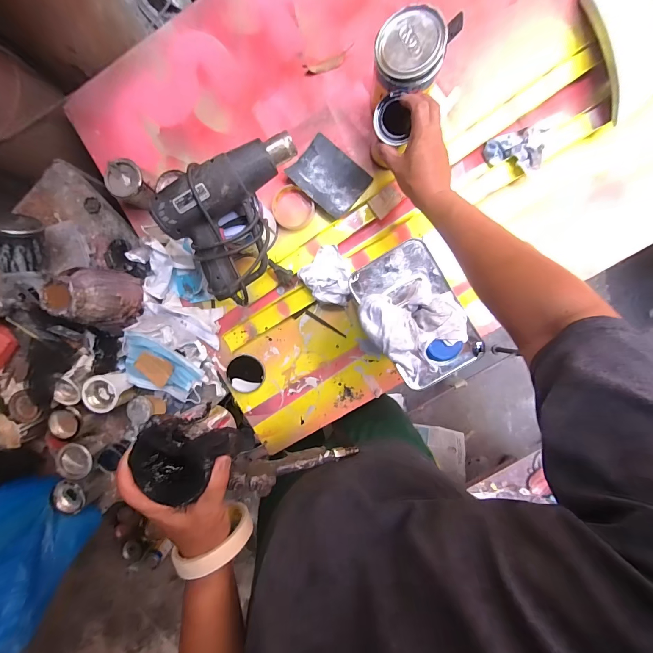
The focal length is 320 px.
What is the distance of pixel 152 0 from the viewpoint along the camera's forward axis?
80.9 centimetres

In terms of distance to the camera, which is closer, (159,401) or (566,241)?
(566,241)

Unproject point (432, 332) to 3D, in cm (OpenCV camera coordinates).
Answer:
(12.2, 0.7, 36.5)

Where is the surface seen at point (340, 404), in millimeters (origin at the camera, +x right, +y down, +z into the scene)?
(28, 159, 647)

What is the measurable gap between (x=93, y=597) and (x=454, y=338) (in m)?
2.280

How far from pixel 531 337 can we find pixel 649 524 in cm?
20.2

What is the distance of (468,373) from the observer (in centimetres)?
130.2

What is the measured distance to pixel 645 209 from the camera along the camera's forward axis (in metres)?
0.565

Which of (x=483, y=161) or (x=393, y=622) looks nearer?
(x=393, y=622)

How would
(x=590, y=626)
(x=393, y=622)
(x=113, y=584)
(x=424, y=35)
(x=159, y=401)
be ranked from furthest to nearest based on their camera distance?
(x=113, y=584) > (x=159, y=401) > (x=424, y=35) > (x=393, y=622) > (x=590, y=626)

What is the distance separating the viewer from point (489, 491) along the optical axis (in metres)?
0.699

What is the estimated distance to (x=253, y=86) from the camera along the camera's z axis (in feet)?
2.026

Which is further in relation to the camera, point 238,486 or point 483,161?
point 483,161

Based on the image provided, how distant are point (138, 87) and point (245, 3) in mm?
261

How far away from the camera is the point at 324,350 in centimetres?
64.5

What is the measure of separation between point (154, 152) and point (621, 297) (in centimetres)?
180.0

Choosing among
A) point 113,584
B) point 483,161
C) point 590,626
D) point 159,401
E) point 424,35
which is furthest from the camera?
point 113,584

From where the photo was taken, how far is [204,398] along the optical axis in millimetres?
690

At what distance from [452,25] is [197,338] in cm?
65.8

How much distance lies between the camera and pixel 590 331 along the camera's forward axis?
0.284 meters

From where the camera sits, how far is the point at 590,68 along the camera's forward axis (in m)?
0.550

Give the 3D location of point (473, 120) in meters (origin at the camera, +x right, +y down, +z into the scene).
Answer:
(0.268, -0.377, 0.579)

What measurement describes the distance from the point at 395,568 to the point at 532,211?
0.630 m
